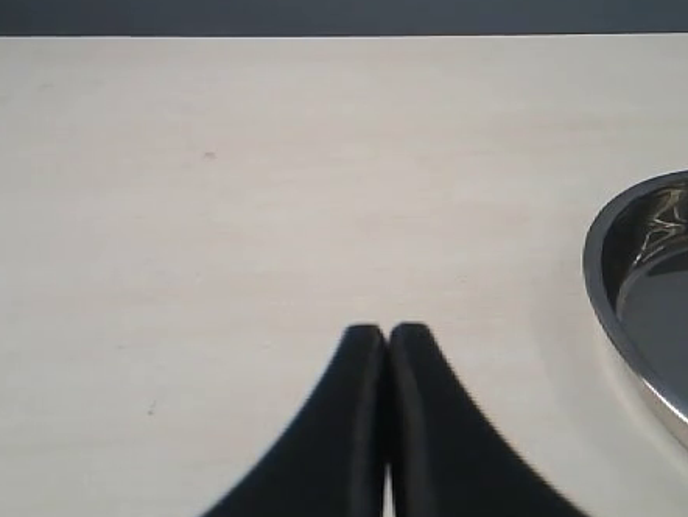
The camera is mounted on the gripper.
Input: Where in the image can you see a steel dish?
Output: <660, 290>
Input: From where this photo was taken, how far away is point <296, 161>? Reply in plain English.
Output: Looks like 476 mm.
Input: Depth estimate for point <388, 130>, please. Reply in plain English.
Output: Roughly 510 mm from the viewpoint.
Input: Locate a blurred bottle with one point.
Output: There isn't a blurred bottle in this view.
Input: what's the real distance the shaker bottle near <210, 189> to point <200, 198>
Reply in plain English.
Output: I can't find the shaker bottle in this picture.
